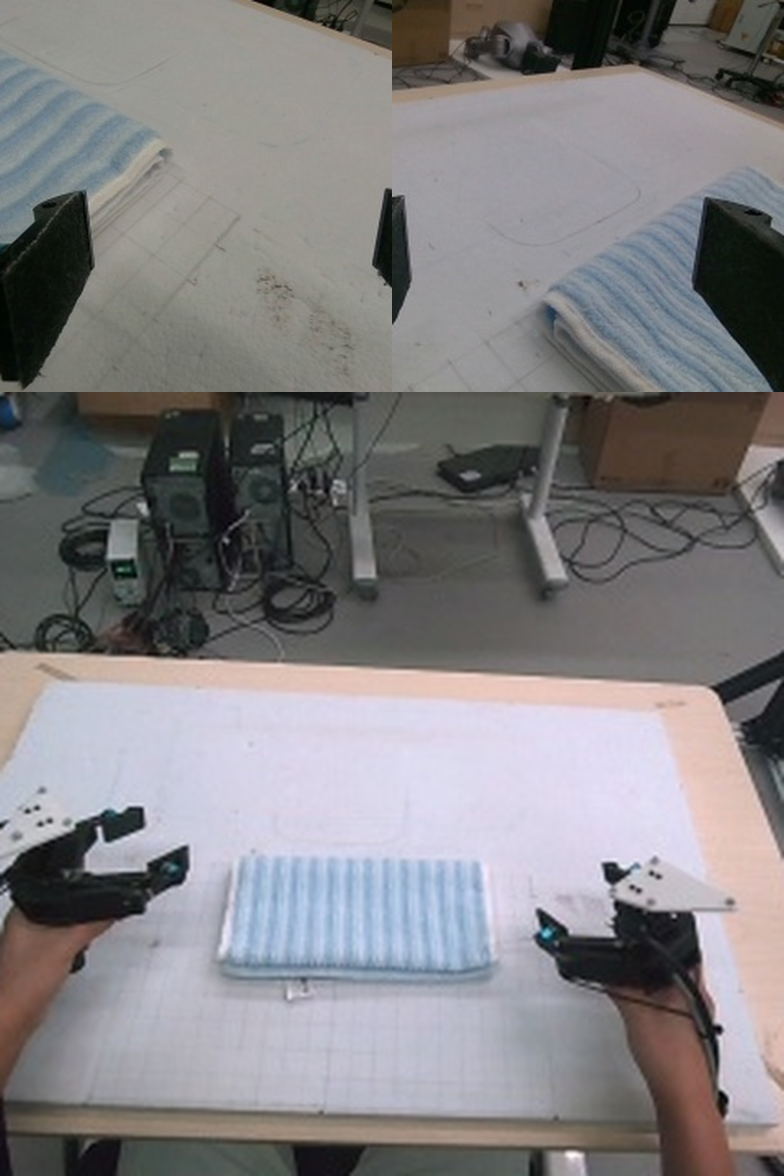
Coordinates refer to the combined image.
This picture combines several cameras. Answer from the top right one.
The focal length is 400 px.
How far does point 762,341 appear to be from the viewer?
3.37 inches

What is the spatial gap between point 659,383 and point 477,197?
0.528 ft

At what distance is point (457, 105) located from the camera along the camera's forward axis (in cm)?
39.4

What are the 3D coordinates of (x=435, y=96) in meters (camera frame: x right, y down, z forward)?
(-0.159, -0.105, 0.399)

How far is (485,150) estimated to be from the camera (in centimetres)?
33.1

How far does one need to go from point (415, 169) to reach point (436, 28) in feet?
7.535

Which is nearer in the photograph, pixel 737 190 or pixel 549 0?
pixel 737 190

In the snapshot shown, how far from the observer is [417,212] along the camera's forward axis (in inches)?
9.45

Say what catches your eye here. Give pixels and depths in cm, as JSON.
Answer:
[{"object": "towel", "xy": [676, 293], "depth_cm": 24.5}]

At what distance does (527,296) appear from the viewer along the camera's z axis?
0.210 meters

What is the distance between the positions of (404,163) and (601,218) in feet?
0.499

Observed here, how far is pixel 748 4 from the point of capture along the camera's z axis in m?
4.158

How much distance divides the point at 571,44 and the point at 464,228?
109.04 inches

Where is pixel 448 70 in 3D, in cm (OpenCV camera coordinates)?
(-82.9, -74.8, 228.2)

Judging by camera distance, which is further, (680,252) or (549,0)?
(549,0)

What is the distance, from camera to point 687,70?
3.584m

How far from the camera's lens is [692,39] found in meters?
4.450

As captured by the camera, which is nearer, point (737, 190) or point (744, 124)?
point (737, 190)
